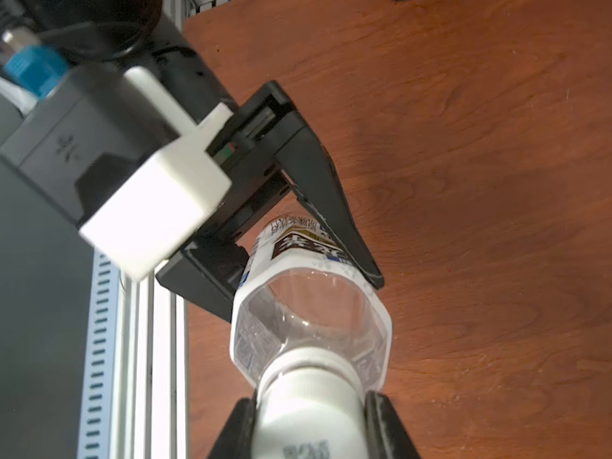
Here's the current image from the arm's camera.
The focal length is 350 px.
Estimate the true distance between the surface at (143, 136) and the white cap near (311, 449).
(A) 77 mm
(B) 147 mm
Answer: (A) 77 mm
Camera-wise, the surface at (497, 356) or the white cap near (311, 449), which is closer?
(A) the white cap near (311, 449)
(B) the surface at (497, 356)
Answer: (A) the white cap near (311, 449)
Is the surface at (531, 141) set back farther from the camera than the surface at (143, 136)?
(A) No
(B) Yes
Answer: (B) Yes
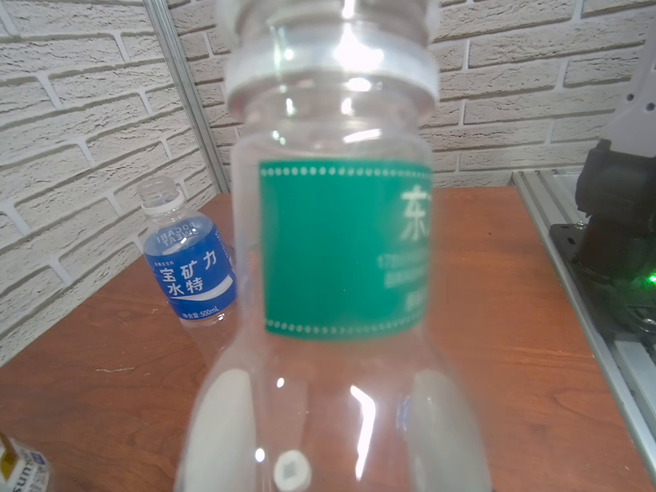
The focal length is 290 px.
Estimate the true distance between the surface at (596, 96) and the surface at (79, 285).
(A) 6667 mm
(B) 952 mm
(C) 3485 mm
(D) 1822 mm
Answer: (B) 952 mm
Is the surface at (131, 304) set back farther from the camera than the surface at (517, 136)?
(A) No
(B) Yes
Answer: (A) No
